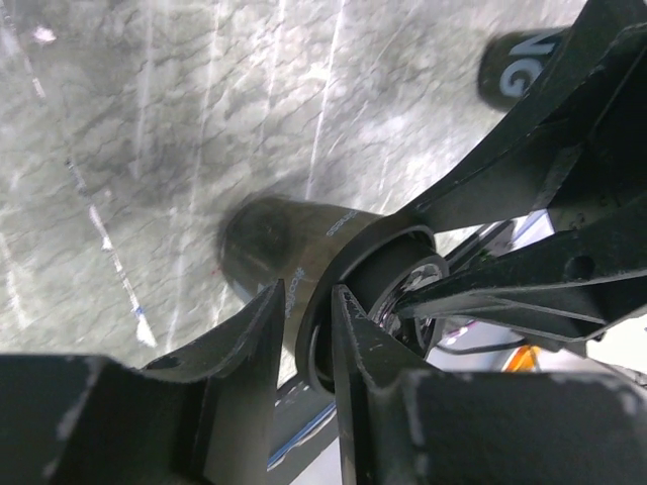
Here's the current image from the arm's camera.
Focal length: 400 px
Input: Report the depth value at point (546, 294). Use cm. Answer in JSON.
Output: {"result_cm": 15.0}
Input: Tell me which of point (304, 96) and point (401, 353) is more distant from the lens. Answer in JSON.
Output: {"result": "point (304, 96)"}
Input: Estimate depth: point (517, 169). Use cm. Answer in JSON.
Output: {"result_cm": 15.5}
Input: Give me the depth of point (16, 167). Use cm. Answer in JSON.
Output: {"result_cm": 14.5}
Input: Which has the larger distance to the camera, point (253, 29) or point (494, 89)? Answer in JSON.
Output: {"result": "point (494, 89)"}
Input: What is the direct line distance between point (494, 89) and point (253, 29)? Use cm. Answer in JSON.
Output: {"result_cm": 23.6}
